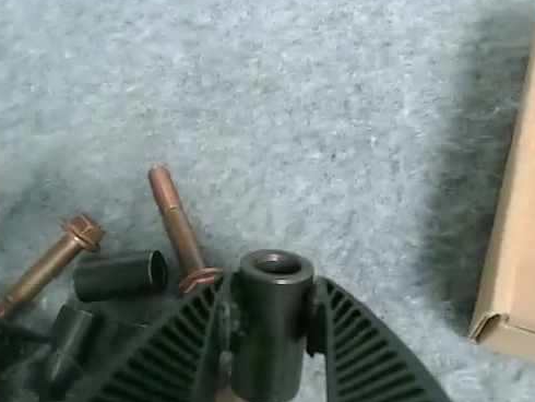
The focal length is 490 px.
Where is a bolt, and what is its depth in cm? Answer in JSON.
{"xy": [83, 234], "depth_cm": 21.2}
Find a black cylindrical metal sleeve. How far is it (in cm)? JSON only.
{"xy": [273, 281], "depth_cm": 11.7}
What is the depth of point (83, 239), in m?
0.21
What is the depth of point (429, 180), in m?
0.21
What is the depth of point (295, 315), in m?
0.12
